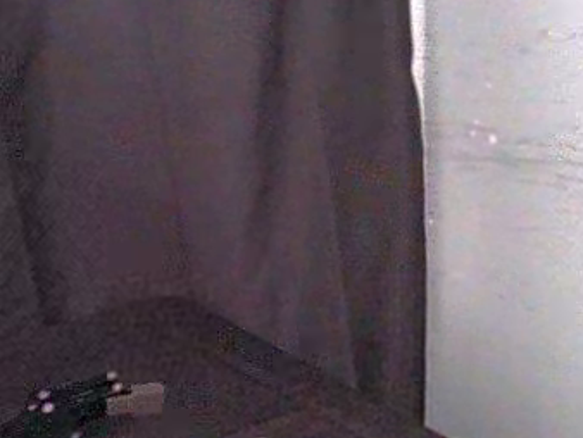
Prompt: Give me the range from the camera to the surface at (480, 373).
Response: 90.4 centimeters

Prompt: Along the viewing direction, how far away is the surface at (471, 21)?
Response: 80.6 centimeters

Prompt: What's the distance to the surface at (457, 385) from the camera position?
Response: 93.6 centimeters

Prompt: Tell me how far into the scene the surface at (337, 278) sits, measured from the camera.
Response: 92.6 centimeters

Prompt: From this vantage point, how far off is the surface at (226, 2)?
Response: 79.6 centimeters

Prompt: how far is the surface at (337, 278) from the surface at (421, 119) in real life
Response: 23.3 centimeters

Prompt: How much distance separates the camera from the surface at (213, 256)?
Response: 88.6 centimeters

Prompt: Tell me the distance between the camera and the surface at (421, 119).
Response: 86.8 centimeters

